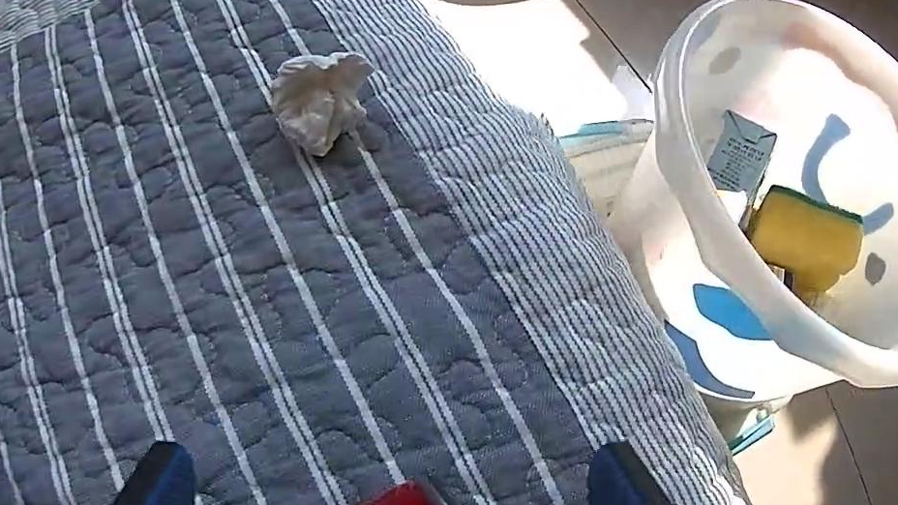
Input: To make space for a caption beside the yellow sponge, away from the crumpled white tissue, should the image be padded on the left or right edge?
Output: right
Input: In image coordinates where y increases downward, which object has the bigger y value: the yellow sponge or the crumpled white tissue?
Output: the yellow sponge
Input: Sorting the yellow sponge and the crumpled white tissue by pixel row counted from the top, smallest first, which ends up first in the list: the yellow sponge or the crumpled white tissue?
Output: the crumpled white tissue
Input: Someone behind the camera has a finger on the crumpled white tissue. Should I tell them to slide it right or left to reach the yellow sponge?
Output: right
